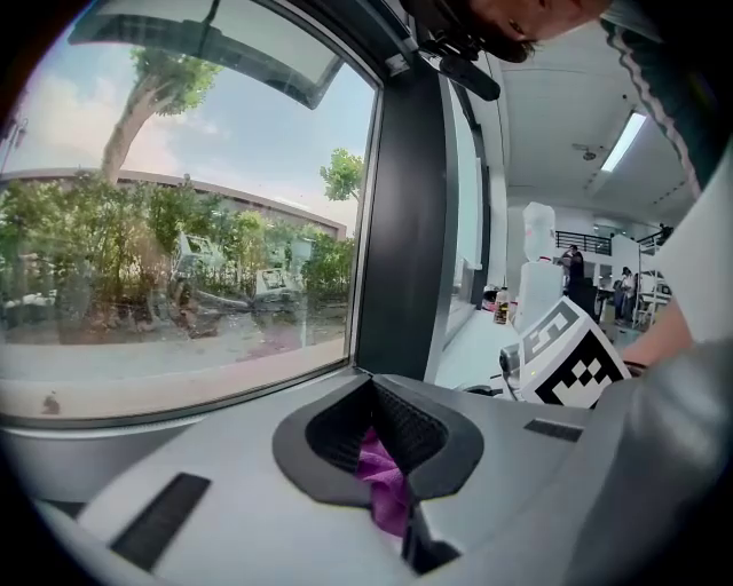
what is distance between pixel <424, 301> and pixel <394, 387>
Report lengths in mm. 127 mm.
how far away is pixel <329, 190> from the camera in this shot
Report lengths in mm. 212 mm.
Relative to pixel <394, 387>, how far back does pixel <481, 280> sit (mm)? 1382 mm.
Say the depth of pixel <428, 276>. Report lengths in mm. 195 mm.
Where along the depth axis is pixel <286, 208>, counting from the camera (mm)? 174 mm.
